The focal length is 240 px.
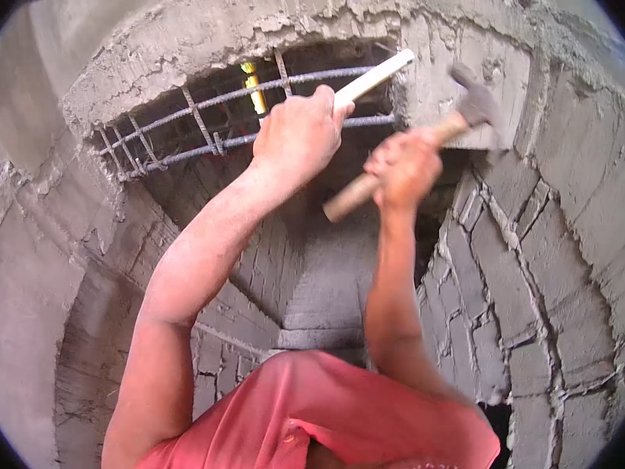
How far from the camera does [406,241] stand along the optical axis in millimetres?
319

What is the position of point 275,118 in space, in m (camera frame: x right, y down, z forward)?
(-0.040, -0.128, 0.240)

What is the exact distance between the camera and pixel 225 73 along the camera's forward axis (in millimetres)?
450

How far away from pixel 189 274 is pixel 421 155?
29.8cm

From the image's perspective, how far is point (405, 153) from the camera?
273 millimetres

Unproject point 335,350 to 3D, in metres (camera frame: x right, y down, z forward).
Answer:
(0.176, 0.857, 1.619)

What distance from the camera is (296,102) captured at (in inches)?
9.15

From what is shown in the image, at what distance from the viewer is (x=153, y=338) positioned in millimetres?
195

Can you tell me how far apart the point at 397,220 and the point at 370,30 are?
0.294 meters

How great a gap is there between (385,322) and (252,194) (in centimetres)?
27.9

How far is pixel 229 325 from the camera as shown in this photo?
112.1cm

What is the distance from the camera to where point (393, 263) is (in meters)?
0.333

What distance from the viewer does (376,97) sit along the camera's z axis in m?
0.488

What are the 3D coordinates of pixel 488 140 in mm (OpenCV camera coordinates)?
(390, -203, 389)

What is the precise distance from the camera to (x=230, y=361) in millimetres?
1140
